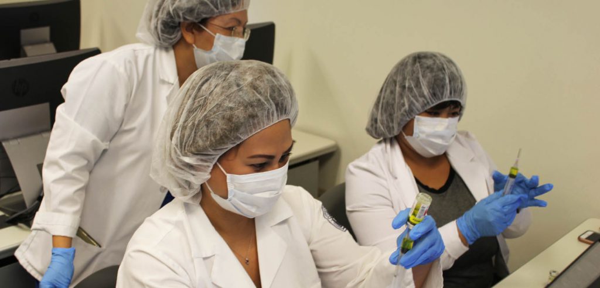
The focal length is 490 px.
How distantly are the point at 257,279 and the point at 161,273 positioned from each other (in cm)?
25

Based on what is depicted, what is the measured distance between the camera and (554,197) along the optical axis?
1.84m

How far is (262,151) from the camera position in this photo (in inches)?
43.5

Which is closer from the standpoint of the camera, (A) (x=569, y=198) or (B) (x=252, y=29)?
(A) (x=569, y=198)

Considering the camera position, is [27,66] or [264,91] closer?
[264,91]

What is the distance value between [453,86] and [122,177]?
1124 millimetres

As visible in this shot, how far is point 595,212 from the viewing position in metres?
1.77

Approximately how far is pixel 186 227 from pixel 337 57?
1403 mm

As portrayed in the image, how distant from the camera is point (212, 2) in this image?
1608 mm

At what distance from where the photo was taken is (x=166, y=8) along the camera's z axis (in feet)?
5.41

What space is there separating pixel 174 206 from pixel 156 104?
0.60m

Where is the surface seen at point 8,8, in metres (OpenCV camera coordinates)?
(-1.43, -0.67, 2.43)

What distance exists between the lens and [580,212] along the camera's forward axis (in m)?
1.79

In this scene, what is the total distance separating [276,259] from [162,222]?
285mm

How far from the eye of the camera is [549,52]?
1.73 metres

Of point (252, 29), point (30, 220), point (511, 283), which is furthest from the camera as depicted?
point (252, 29)

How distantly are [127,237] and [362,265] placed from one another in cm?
91

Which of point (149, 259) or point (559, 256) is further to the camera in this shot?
point (559, 256)

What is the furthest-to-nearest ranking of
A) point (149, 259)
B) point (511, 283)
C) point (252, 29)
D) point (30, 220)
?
point (252, 29), point (30, 220), point (511, 283), point (149, 259)

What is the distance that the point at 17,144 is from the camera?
1672mm

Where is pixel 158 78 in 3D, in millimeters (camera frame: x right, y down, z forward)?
(-481, -222, 1677)

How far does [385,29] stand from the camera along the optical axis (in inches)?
83.4

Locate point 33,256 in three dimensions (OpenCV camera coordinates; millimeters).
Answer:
(-851, 358, 1573)
